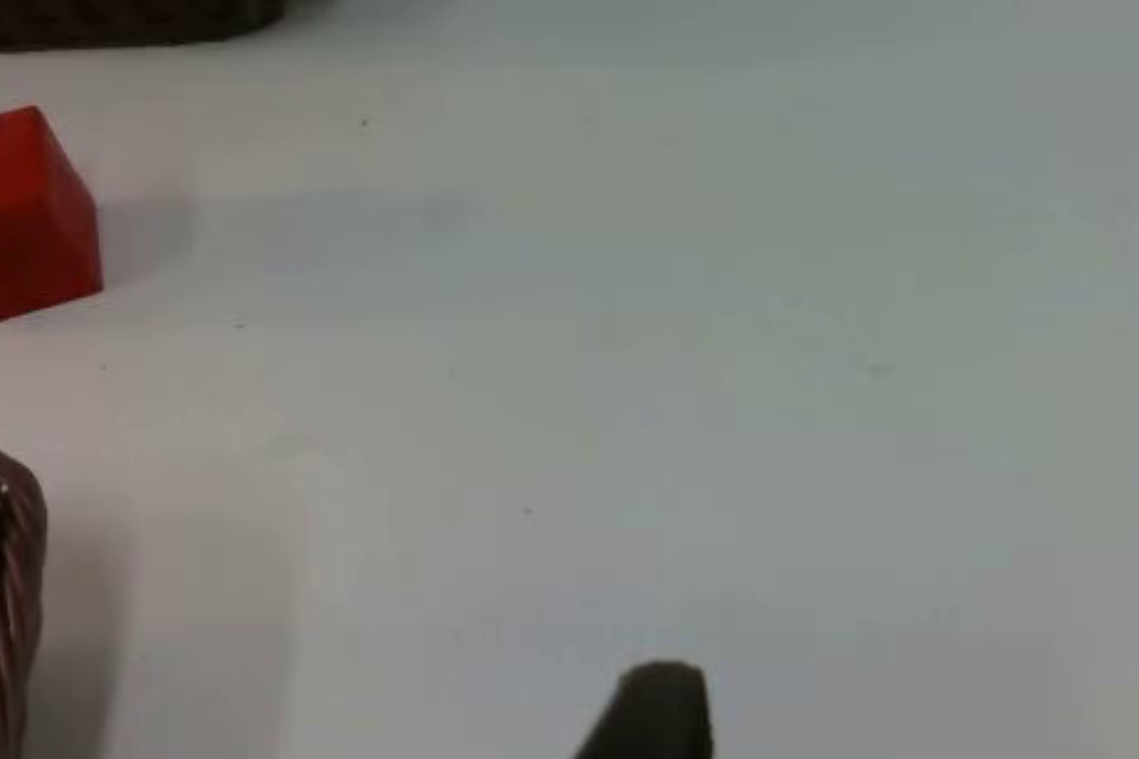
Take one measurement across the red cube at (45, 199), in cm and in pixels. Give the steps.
Actual size ≈ 6.6 cm
Edge pixels: (45, 117), (45, 306)
Apparent size = 306 - 117 = 189 px
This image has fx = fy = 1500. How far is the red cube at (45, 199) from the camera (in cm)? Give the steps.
Depth = focal length × actual size / apparent size = 1500 × 6.6 / 189 = 52.4 cm
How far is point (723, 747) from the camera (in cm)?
41.3
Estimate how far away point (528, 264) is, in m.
0.534
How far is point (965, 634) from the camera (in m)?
0.431
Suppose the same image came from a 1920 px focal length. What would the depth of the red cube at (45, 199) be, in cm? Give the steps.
Depth = focal length × actual size / apparent size = 1920 × 6.6 / 189 = 67.0 cm
